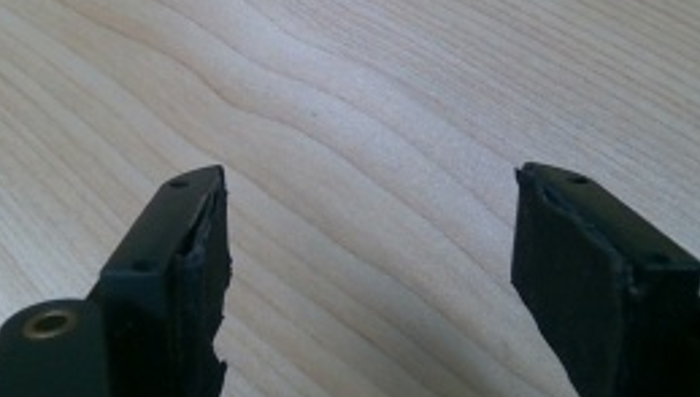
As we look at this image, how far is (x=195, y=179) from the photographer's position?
9.5 centimetres

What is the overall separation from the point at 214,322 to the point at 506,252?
0.08m

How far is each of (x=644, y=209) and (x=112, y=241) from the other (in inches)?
5.28

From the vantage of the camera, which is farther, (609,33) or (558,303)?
(609,33)

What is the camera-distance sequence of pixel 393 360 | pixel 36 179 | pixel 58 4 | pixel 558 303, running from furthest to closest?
pixel 58 4 > pixel 36 179 > pixel 393 360 > pixel 558 303

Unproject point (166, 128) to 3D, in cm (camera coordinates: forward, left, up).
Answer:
(16.1, 5.2, 2.0)

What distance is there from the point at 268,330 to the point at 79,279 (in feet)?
0.17

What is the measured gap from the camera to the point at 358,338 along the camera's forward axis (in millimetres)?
139

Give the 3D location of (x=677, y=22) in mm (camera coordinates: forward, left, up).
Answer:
(164, -90, 49)

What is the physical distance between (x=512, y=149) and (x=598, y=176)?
0.072ft

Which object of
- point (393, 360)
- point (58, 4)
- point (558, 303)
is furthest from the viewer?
point (58, 4)

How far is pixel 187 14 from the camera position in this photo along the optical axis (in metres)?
0.17

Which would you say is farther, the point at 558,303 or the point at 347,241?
the point at 347,241

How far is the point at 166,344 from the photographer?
0.07m

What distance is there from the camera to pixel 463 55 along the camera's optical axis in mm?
164

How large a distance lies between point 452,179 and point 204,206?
80 millimetres

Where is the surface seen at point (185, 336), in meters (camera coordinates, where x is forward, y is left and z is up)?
(0.073, 0.021, -0.017)

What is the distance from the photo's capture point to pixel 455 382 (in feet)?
0.44

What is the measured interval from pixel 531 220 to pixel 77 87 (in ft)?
0.45

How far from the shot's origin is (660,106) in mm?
156

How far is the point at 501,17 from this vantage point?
16.8 cm

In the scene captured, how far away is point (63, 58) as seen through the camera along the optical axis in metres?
0.17

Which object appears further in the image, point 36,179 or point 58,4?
point 58,4
